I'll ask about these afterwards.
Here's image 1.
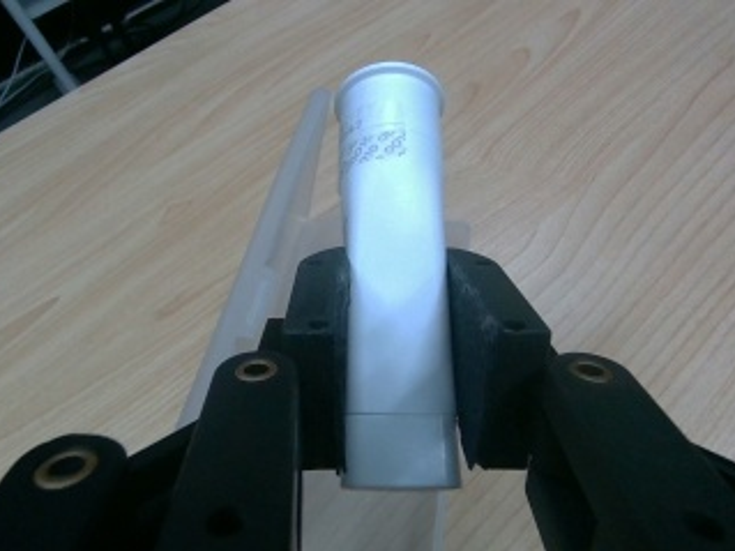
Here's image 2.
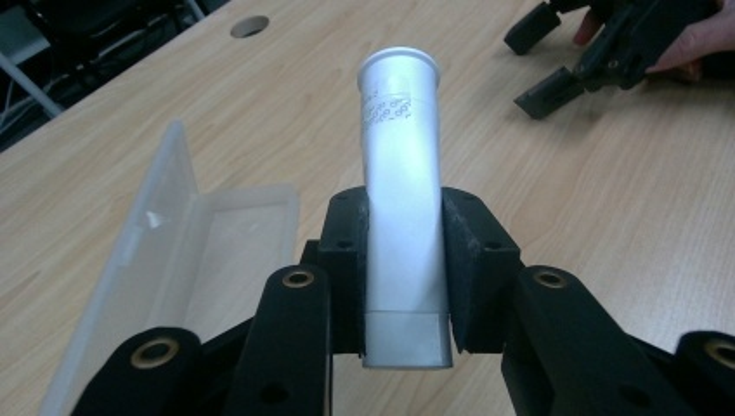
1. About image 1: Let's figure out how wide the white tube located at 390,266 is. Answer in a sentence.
The width of the white tube located at 390,266 is 2 centimeters.
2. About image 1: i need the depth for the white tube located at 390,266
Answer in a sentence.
The distance from the camera to the white tube located at 390,266 is 10 centimeters.
